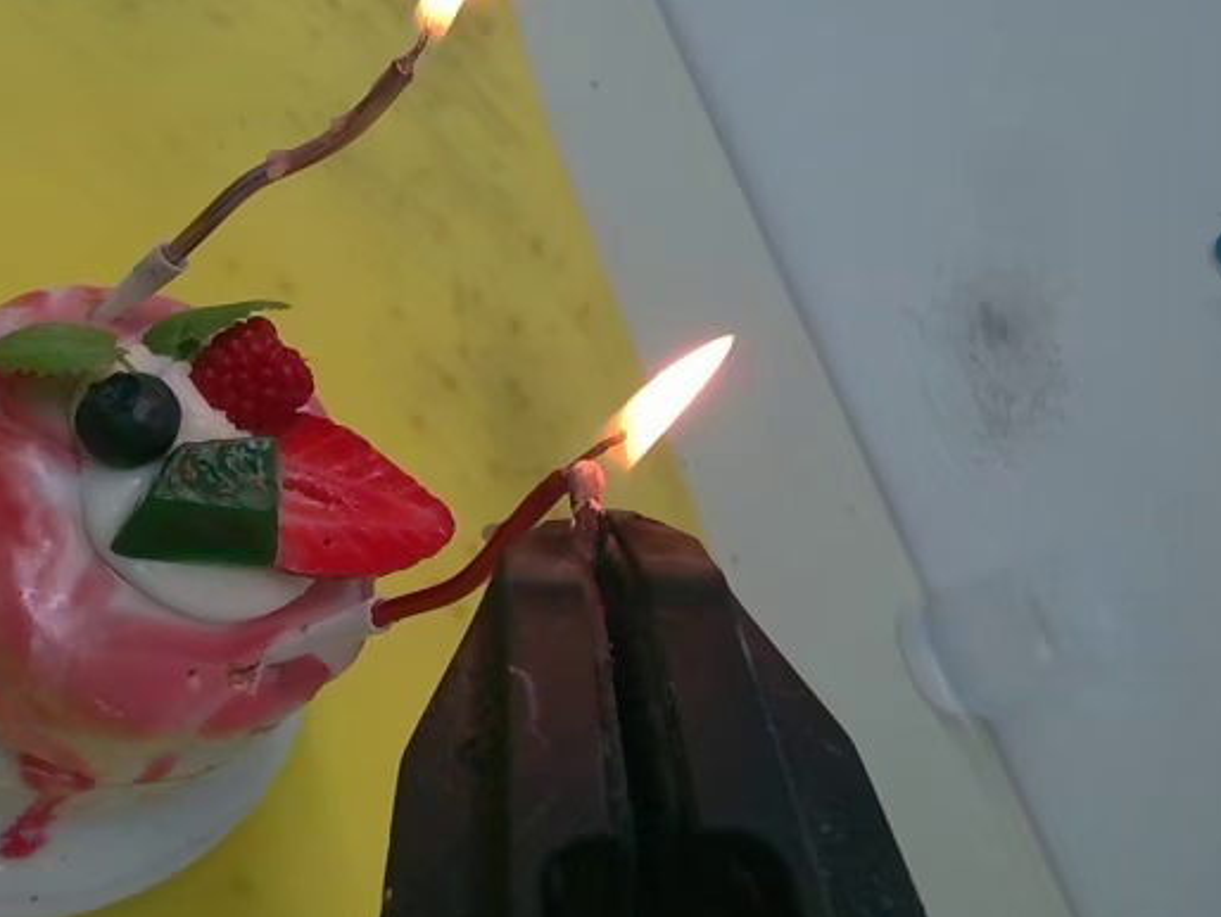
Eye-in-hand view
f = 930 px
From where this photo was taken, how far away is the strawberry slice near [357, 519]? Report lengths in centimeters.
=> 13.7 cm.
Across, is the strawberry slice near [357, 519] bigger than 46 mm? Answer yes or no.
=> No.
